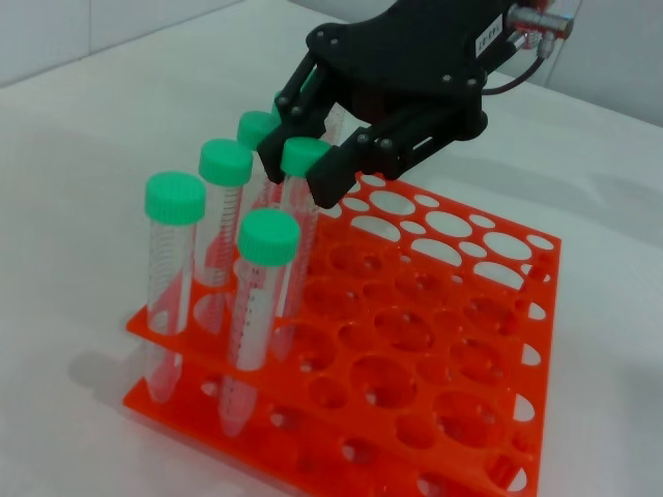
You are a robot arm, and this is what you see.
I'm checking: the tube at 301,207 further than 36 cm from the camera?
Nope

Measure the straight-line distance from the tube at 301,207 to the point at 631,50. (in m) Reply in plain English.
Taking depth into account, the tube at 301,207 and the point at 631,50 are 0.682 m apart.

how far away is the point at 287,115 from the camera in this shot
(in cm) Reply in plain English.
The z-distance from the camera to the point at 287,115 is 27.1 cm.

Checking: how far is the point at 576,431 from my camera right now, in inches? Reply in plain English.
The point at 576,431 lies at roughly 13.2 in from the camera.

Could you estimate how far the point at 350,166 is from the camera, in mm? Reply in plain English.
The distance from the camera to the point at 350,166 is 254 mm.

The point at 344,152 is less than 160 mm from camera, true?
Nope

